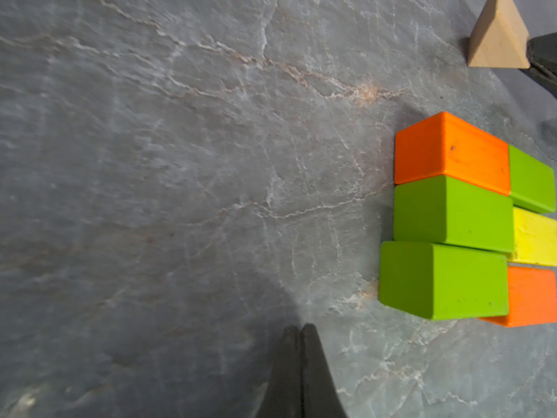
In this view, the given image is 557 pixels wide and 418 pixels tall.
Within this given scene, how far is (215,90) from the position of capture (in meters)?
0.097

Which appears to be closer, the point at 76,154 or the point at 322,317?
the point at 76,154

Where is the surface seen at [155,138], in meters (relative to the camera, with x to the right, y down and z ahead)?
(-0.044, -0.024, 0.087)

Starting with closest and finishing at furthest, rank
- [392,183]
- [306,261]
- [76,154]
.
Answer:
[76,154] < [306,261] < [392,183]

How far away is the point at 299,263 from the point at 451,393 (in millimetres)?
126

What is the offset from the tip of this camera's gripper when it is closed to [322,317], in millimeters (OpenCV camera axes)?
(14, -4, 10)

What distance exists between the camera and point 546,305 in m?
0.129

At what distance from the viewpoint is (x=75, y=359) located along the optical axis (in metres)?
0.074

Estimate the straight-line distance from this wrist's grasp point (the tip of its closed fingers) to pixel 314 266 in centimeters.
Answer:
2.9

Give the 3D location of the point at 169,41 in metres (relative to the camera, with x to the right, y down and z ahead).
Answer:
(-0.041, -0.060, 0.092)

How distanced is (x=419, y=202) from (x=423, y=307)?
0.046m

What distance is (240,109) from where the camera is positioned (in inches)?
3.93

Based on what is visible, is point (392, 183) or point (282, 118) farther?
point (392, 183)

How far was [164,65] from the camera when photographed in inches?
3.56

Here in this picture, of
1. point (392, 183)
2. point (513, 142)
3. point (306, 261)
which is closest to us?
point (306, 261)

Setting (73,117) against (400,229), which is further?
(400,229)

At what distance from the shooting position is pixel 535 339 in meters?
0.176

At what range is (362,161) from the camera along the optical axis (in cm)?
12.2

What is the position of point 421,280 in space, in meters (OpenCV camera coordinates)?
(0.062, 0.029, 0.098)

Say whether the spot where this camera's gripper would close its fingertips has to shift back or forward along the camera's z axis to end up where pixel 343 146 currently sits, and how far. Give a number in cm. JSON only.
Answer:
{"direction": "forward", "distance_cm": 2.3}

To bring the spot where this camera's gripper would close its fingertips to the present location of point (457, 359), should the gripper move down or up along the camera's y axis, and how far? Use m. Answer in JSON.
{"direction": "down", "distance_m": 0.037}

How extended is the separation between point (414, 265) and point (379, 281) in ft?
0.072

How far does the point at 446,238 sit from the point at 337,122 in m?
0.072

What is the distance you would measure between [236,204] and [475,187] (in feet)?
0.380

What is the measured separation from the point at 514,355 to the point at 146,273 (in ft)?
0.807

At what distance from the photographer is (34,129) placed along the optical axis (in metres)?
0.075

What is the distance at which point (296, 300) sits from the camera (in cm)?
10.2
